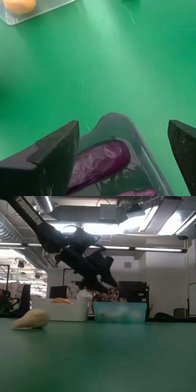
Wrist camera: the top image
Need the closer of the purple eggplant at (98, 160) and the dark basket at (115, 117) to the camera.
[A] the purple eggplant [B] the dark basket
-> B
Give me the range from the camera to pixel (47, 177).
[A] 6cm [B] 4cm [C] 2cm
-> A
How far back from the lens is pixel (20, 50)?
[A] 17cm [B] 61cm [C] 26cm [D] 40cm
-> D
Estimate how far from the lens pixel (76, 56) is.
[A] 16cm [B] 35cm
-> B
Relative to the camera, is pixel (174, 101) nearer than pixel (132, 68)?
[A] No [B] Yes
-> B
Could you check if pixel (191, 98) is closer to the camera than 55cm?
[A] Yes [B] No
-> A
